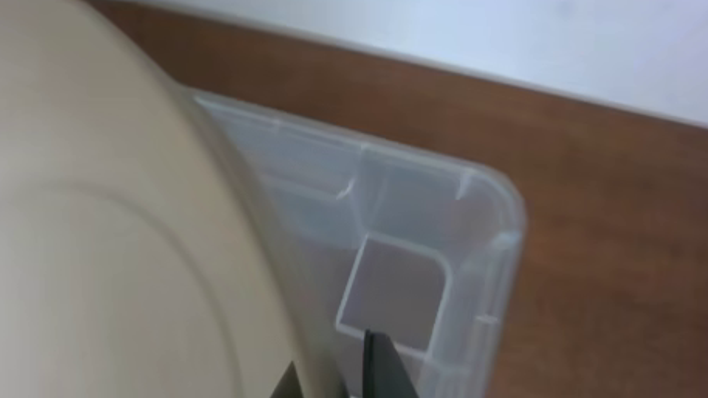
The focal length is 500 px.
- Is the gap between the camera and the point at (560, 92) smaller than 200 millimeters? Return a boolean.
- False
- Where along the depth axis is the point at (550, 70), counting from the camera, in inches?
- Maybe 16 inches.
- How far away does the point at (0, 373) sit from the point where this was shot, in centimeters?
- The point at (0, 373) sits about 15 centimeters away.
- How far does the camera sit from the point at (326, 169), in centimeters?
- Roughly 32 centimeters from the viewpoint.
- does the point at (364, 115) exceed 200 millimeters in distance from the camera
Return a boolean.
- True
